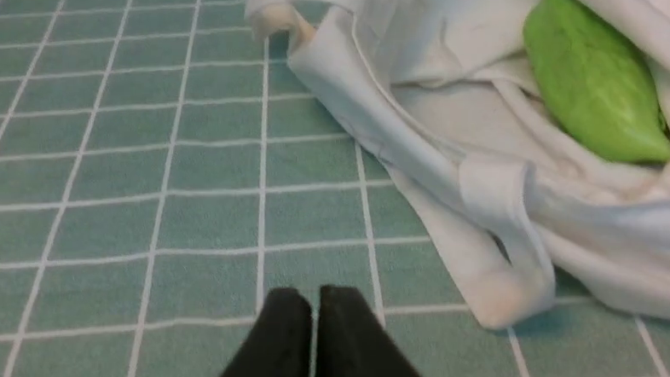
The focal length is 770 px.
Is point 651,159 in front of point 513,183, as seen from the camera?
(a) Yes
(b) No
b

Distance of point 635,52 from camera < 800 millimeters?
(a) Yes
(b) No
a

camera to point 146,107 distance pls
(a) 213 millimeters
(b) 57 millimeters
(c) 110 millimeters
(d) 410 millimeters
d

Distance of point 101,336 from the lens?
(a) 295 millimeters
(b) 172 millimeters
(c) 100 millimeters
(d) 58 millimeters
a

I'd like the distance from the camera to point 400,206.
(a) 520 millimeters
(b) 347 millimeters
b

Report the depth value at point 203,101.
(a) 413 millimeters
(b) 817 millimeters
a

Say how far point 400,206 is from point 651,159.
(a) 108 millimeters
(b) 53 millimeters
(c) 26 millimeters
a

